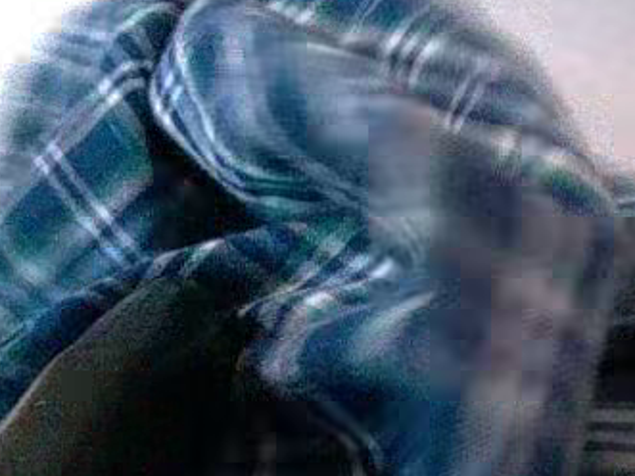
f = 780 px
The surface at x=112, y=285 or the surface at x=549, y=250: which one is farther away from the camera?
the surface at x=112, y=285
Report the depth value at the surface at x=123, y=254.
0.116 m
Estimate depth: the surface at x=139, y=58.
0.121 m
What's the straight distance from the surface at x=139, y=58 over to the surface at x=215, y=131?
0.025 m
Find the distance between the surface at x=517, y=279 and the surface at x=125, y=321.
0.042 m
Looking at this photo, would you say the surface at x=517, y=279 is nearer to the camera than the surface at x=215, y=131? Return a boolean.
true
Tell me the distance from the viewpoint to the surface at x=125, y=321.
0.085 m
How far from the surface at x=549, y=250 is the surface at x=112, y=285?
0.058 m
